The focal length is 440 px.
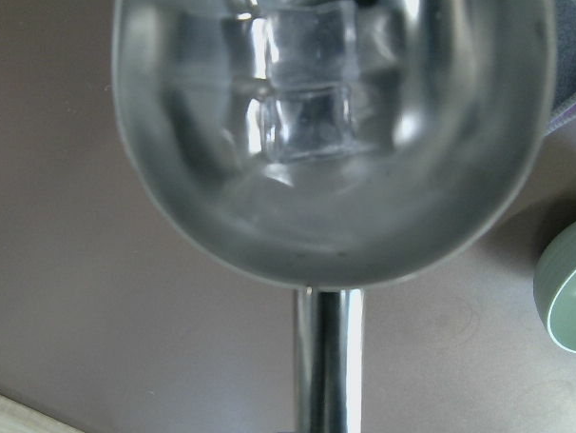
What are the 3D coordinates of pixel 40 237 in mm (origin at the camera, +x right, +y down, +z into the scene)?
(-177, 15, 312)

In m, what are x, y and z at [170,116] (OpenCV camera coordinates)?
(-0.050, -0.043, 0.188)

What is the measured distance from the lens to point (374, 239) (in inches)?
6.87

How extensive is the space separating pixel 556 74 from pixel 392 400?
1.127ft

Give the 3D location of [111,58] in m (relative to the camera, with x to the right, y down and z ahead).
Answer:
(-0.100, -0.090, 0.249)

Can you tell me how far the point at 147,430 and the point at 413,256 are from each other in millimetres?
377

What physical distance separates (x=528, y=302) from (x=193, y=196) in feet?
1.165

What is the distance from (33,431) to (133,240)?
0.233 metres

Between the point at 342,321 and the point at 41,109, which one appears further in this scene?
the point at 41,109

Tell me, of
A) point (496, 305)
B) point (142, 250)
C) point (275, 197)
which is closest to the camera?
point (275, 197)

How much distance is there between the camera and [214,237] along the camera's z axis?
0.180 meters

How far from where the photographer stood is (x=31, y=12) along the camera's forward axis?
9.35 inches

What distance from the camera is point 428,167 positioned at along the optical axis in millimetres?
198

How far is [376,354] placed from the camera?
0.422 m

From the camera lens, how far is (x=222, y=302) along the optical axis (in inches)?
14.34

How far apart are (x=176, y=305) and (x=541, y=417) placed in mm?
450

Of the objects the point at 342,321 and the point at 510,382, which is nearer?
the point at 342,321

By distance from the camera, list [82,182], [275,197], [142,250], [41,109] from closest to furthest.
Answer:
1. [275,197]
2. [41,109]
3. [82,182]
4. [142,250]

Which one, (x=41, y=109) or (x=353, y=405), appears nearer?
(x=353, y=405)

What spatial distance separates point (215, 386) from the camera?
16.57 inches

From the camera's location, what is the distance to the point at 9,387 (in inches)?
15.39

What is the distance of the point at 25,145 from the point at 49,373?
22.0 centimetres

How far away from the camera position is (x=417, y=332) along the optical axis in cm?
41.2
